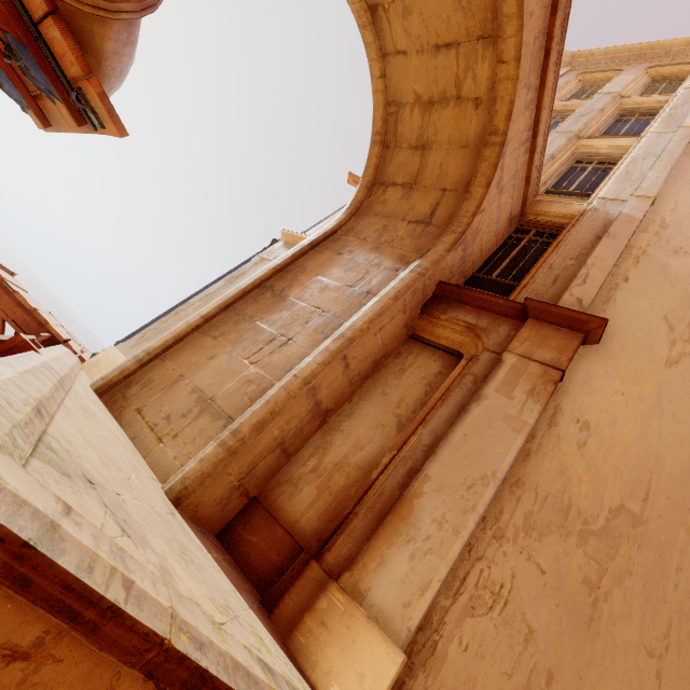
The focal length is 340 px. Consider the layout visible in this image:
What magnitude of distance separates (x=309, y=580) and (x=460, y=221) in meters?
5.44

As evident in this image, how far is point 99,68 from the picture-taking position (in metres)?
2.16

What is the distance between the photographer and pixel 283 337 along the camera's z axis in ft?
16.2

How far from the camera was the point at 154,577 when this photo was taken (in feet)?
4.89

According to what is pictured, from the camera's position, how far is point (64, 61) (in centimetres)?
201

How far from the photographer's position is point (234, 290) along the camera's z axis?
5906 millimetres

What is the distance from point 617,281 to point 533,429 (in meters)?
3.05

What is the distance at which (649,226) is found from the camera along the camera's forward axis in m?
5.93

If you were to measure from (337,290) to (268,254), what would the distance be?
2.62 meters

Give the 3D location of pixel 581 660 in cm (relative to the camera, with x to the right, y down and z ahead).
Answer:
(188, 250, 274)

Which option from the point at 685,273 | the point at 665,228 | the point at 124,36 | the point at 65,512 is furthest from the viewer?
the point at 665,228

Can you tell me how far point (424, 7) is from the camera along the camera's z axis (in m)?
5.23

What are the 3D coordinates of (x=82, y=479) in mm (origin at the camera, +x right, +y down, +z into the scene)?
(-1417, 725, 1862)

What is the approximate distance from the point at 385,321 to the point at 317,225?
14.2 feet

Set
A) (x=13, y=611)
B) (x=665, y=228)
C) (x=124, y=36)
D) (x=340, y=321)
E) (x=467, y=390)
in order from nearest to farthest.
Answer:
1. (x=13, y=611)
2. (x=124, y=36)
3. (x=467, y=390)
4. (x=340, y=321)
5. (x=665, y=228)

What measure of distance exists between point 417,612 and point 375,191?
6.90 metres

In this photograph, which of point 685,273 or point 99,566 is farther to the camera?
point 685,273

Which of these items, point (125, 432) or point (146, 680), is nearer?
point (146, 680)

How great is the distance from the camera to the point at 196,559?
99.4 inches

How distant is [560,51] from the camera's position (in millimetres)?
5883

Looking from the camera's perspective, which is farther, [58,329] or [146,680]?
[58,329]

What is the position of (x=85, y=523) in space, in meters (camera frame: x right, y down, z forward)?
(-1.01, 0.69, 1.34)

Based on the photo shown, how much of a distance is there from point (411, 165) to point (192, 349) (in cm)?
527
